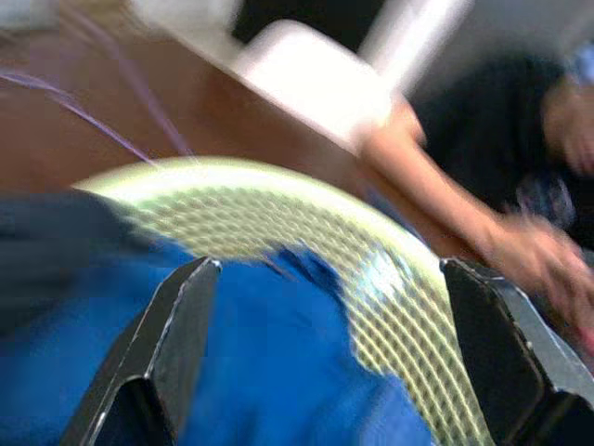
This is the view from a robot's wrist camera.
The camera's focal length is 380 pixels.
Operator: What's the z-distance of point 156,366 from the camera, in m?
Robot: It's about 0.067 meters away.
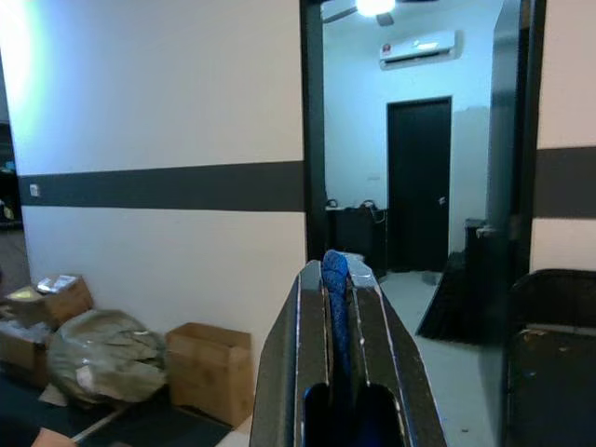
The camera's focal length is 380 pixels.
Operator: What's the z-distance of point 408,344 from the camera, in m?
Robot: It's about 0.073 meters away.
